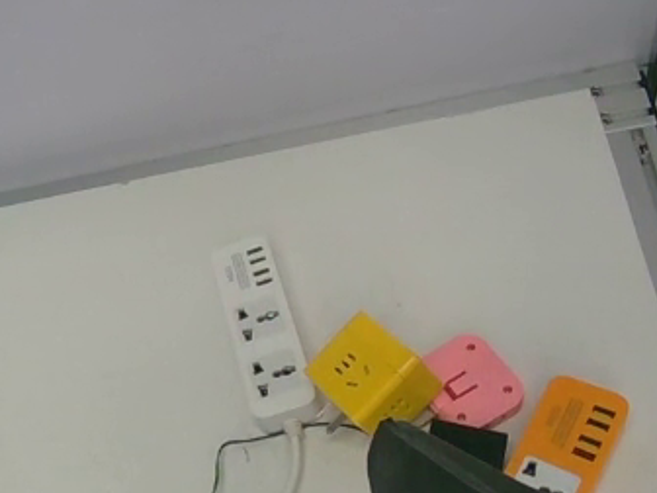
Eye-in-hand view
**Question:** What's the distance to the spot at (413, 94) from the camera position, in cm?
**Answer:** 75.3cm

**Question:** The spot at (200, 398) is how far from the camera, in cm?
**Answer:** 64.3cm

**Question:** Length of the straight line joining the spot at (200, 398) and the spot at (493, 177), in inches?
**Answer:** 11.3in

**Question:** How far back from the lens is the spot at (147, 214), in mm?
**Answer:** 752mm

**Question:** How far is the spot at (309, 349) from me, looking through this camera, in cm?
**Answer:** 65.2cm

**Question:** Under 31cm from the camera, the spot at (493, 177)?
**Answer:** nope

